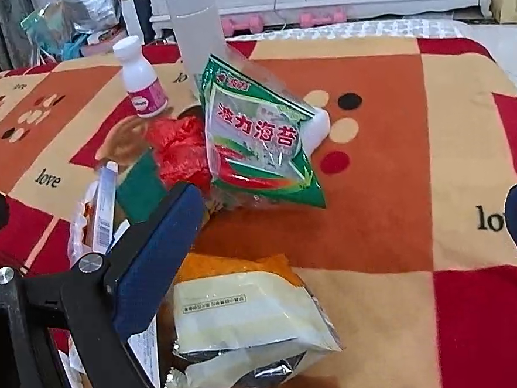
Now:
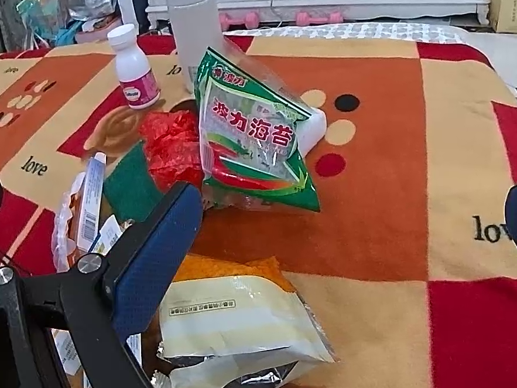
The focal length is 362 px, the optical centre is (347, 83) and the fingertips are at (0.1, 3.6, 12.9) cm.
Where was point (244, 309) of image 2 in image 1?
[254, 303]
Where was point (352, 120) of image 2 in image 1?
[355, 118]
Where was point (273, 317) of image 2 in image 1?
[281, 310]
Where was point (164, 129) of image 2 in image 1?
[172, 135]
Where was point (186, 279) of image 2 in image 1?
[198, 277]
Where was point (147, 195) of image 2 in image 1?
[156, 199]
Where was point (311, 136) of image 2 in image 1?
[315, 135]
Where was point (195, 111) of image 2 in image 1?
[201, 116]
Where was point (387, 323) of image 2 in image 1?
[393, 312]
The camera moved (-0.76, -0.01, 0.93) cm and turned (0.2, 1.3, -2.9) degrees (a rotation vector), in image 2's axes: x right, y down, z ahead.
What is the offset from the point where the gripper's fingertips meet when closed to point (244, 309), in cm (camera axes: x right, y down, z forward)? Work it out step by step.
Match in image 1: (254, 303)
Lens distortion: large, but it mostly cancels out here
With the camera's turn undone = (254, 303) rotated by (-0.2, -1.3, 2.9) degrees = (234, 301)
Parallax in x = 234 - 244 = -10 px
Pixels from centre = 234 - 347 = -113 px
Depth = (focal length * move right - pixels from centre * move ahead) / parallax = (362 * (-0.76) - (-113) * 0.93) / (-10) = (-275.12 - (-105.09)) / (-10) = -170.03 / (-10) = 17.0 cm
Right of the camera ≈ -5.8 cm
Down from the camera ≈ 12.8 cm
Offset = (right, down, depth) - fingertips = (-5.8, 12.8, 17.0) - (0.1, 3.6, 12.9) = (-5.9, 9.2, 4.1) cm
If I closed now, would that point be between the fingertips? no
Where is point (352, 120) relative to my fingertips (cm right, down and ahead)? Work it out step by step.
Match in image 1: (355, 118)
Lens distortion: small
With the camera's turn undone = (355, 118) rotated by (-0.2, -1.3, 2.9) degrees = (345, 119)
Parallax in x = 345 - 352 = -7 px, too small to triangulate
Estimated depth ≈ 39.3 cm
Right of the camera = (x - centre x) * depth / focal length = (352 - 347) * 39.3 / 362 = 0.5 cm
Down from the camera = (y - centre y) * depth / focal length = (120 - 83) * 39.3 / 362 = 4.0 cm
Offset = (right, down, depth) - fingertips = (0.5, 4.0, 39.3) - (0.1, 3.6, 12.9) = (0.4, 0.4, 26.4) cm
If I closed now, would that point be between the fingertips? no
